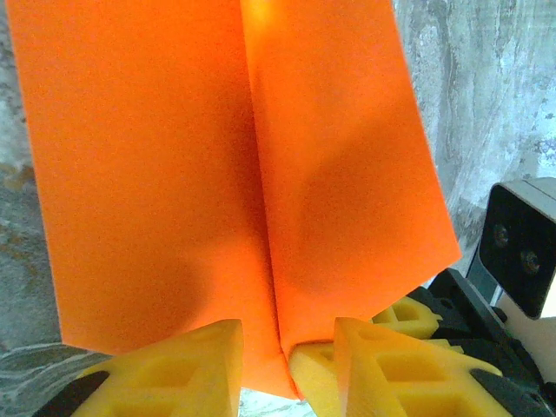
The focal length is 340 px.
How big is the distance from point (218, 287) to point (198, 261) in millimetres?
12

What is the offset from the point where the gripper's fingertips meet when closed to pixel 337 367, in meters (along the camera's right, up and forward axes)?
(0.013, -0.006, -0.005)

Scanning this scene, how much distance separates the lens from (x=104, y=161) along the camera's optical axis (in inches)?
2.64

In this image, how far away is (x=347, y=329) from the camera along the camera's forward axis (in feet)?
0.264

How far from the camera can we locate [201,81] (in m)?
0.076

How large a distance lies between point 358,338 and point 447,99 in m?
0.190

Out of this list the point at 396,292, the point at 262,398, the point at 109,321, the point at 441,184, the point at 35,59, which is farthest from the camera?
the point at 441,184

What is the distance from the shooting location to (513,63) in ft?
1.064

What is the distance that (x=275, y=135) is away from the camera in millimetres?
93

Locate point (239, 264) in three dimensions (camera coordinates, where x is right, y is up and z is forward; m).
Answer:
(-0.013, -0.016, 0.100)

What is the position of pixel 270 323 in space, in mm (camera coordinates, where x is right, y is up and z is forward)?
(-4, -42, 124)

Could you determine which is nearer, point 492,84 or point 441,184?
point 441,184

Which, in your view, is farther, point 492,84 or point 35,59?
point 492,84

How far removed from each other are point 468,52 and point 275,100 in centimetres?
18.9

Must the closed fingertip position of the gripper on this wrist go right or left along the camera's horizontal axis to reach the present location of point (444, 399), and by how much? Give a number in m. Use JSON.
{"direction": "right", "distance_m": 0.026}

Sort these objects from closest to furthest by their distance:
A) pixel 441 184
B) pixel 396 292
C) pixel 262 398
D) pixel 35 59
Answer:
pixel 35 59, pixel 396 292, pixel 262 398, pixel 441 184

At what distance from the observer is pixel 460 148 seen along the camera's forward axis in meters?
0.271

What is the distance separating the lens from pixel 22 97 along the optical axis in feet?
0.185

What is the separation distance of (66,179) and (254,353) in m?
0.090

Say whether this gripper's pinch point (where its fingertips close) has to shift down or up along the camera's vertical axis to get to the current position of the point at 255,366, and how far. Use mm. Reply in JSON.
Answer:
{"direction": "down", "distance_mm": 25}

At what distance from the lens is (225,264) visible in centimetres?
9.6

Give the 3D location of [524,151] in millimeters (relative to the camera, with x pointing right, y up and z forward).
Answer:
(423, 100, 589)

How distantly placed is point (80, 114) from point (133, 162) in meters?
0.013

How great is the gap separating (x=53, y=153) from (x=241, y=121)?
0.138 ft

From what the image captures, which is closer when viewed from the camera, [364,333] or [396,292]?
[364,333]

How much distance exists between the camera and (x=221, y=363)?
6.7 centimetres

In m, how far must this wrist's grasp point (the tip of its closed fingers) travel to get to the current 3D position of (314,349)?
0.047
